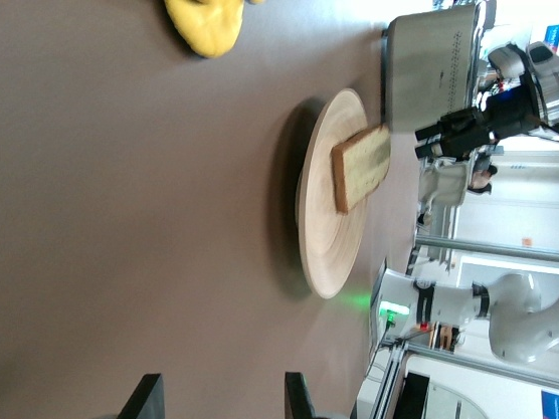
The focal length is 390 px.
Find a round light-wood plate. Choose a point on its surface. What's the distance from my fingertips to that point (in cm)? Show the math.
Where the fingertips would meet: at (225, 392), depth ~ 16.4 cm
Round light-wood plate: at (330, 233), depth ~ 62.4 cm
Forward = object depth - fingertip depth = 62.4 - 16.4 = 46.0 cm
Right of the fingertips ~ 13.9 cm
Down from the fingertips ~ -8.1 cm
Straight-line distance = sqrt(forward**2 + right**2 + down**2) = sqrt(46.0**2 + 13.9**2 + (-8.1)**2) = 48.7 cm
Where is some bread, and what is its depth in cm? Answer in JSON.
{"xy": [361, 158], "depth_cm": 58.7}
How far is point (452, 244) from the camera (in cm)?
164.2
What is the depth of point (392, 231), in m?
1.210
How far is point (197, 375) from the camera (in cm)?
37.5
